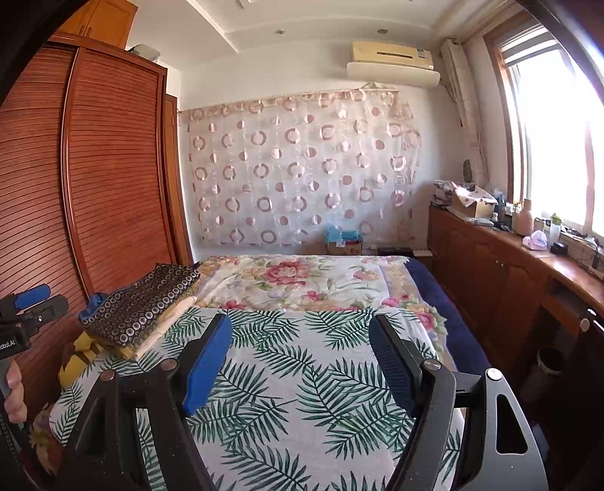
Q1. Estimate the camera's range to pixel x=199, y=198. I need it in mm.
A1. about 2206 millimeters

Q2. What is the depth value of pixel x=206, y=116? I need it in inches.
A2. about 74.6 inches

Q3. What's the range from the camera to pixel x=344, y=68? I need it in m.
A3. about 1.568 meters

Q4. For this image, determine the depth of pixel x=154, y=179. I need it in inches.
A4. about 45.2 inches

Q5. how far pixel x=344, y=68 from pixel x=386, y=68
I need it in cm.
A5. about 41.5 centimeters

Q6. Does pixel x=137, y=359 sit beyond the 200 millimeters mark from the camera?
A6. yes

